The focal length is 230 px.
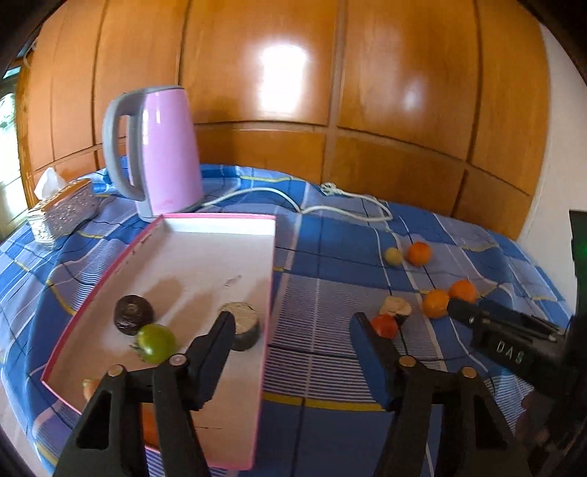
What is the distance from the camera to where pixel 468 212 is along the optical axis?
50.7 centimetres

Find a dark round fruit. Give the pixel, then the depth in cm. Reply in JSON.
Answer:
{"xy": [134, 314], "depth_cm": 16.2}

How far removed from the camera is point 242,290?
0.764ft

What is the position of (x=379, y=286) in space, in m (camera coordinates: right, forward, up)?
(0.111, 0.268, -0.039)

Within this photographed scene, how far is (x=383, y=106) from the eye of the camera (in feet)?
1.318

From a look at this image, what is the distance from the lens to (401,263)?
1.039 ft

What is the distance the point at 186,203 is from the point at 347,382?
36.9 centimetres

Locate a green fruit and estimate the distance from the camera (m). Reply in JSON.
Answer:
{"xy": [156, 342], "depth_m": 0.140}

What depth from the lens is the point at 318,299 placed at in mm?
240

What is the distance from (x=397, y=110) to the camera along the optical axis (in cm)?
40.0

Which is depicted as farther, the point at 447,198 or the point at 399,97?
the point at 447,198

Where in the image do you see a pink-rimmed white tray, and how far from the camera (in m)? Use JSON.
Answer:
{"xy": [269, 257], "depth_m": 0.284}

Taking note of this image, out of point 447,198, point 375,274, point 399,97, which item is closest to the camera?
point 375,274

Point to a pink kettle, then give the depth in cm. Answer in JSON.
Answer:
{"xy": [161, 154], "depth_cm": 29.6}

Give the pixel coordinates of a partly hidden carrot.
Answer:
(91, 386)

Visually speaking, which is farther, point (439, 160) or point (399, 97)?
point (439, 160)

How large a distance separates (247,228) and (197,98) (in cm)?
39.9

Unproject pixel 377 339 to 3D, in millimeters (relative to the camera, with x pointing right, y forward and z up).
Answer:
(37, 86, -36)

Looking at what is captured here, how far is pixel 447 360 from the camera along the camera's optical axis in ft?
0.560

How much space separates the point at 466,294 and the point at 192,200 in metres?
0.459

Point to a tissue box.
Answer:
(62, 209)

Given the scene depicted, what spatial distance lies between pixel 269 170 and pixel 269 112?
144 mm

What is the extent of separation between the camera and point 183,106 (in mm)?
290
